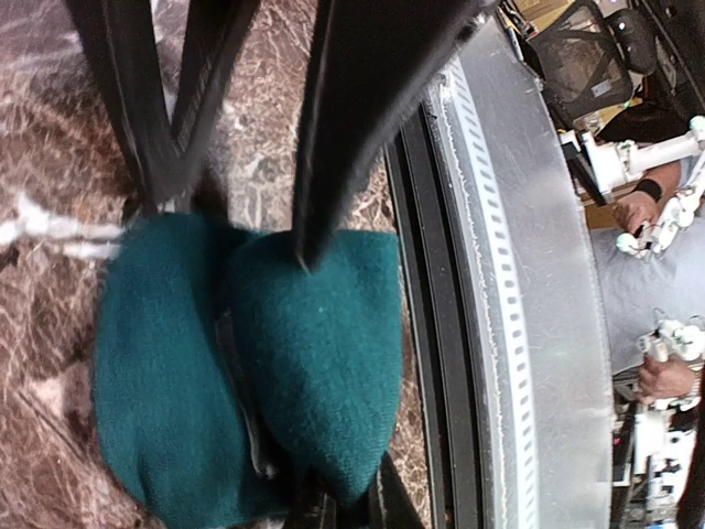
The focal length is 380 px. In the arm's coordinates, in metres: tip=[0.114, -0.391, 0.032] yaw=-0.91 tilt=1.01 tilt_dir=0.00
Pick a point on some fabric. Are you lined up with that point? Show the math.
Fabric: pixel (316, 335)
Spot straight below the gripper: (303, 453)
Error right in the picture ≈ -0.019 m (as if seen from straight overhead; perspective puts the point's pixel right of the landing spot)
Error up in the picture ≈ 0.033 m
Picture right, in the arm's axes = (cos(yaw), sin(yaw)) = (cos(-0.91), sin(-0.91)) = (0.614, -0.790)
Picture up, in the arm's axes = (-sin(yaw), cos(yaw)) = (0.790, 0.614)
Move = error right × picture right + error up × picture up = -0.019 × (0.614, -0.790) + 0.033 × (0.790, 0.614) = (0.014, 0.035) m
New position = tip + move = (0.114, -0.391) + (0.014, 0.035) = (0.128, -0.356) m
Distance to move = √(0.014² + 0.035²) = 0.038 m
Lined up (within 0.02 m)? 0.038 ≥ 0.02, so no
